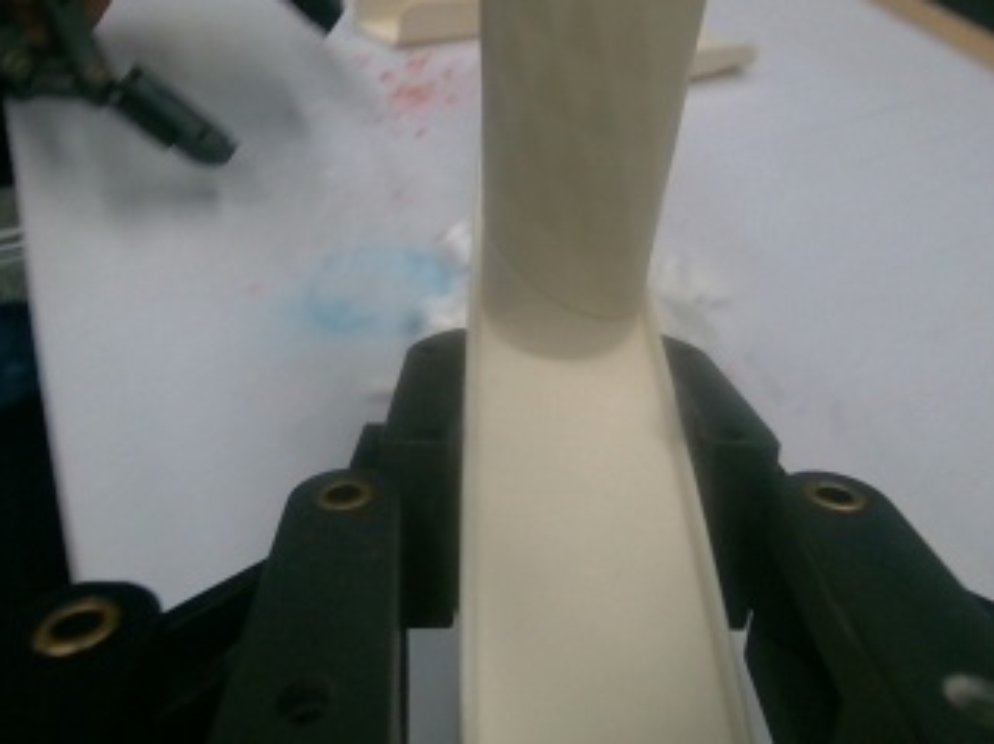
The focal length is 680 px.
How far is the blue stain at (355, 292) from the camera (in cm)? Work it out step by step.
Actual span ≈ 5.0 cm
Opposite edges: (304, 292), (451, 292)
Span in pixels = 451 - 304 = 147 px
Depth = focal length × actual span / span in pixels = 680 × 5.0 / 147 = 23.1 cm
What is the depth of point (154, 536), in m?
0.17
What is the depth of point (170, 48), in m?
0.32
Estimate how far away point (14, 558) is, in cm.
20.9
